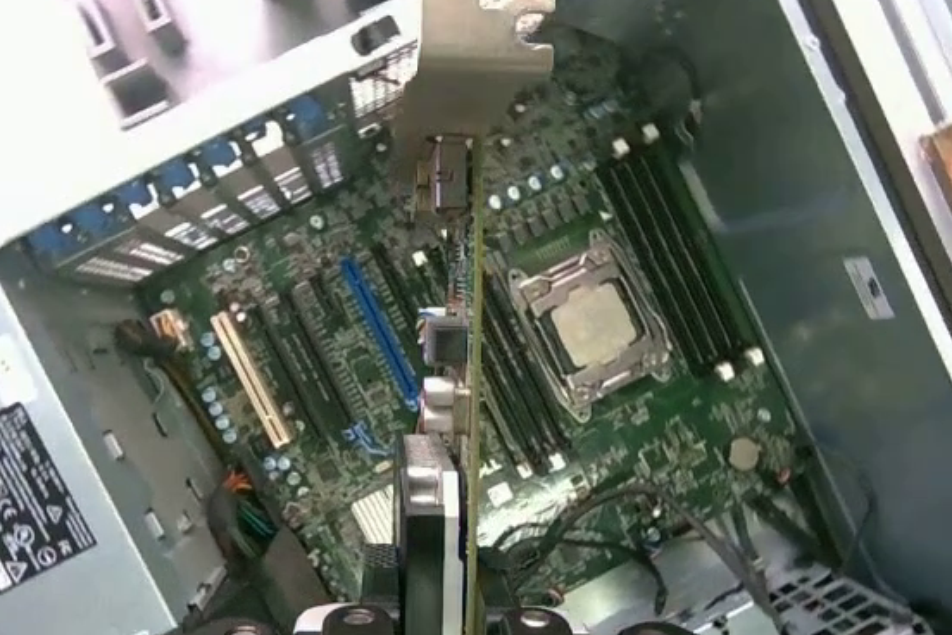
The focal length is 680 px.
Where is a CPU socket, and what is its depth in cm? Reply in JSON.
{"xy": [597, 337], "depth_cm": 40.7}
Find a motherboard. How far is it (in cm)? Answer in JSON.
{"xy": [628, 371], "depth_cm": 41.1}
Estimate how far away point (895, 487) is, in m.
0.36
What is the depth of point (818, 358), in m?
0.37
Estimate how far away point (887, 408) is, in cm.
33.3
